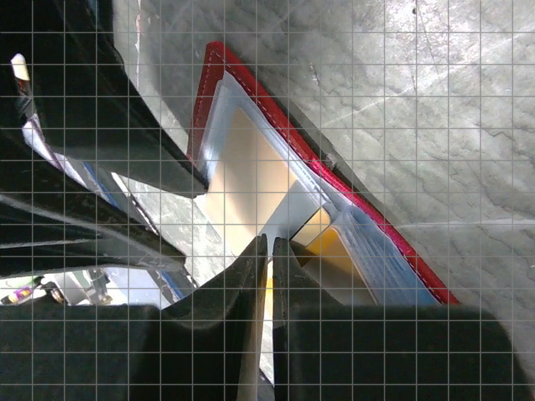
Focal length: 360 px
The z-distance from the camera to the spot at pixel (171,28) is 157 millimeters.
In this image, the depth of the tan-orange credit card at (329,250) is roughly 133 millimeters.
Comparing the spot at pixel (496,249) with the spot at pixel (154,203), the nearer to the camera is the spot at pixel (496,249).
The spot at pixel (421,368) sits 29 millimeters from the camera.
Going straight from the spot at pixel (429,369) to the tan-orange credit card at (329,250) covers 105 millimeters.
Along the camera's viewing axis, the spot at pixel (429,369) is 29 millimeters out.
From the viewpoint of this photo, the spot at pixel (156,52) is 176 millimeters away.
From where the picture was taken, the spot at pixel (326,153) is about 123 millimeters away.
